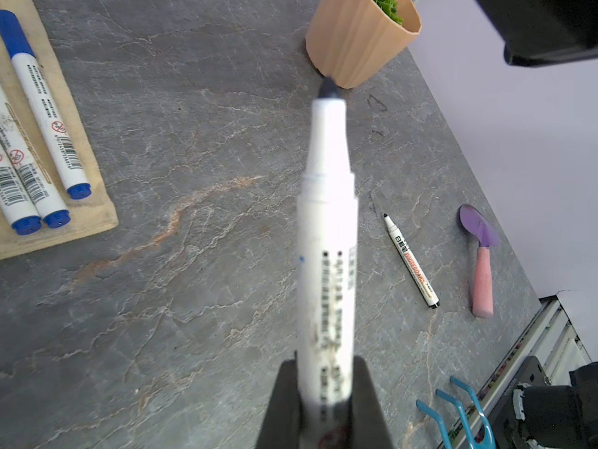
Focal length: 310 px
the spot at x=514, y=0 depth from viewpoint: 7.0cm
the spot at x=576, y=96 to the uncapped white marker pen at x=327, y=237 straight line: 69.4cm
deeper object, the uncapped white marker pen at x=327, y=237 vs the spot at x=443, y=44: the spot at x=443, y=44
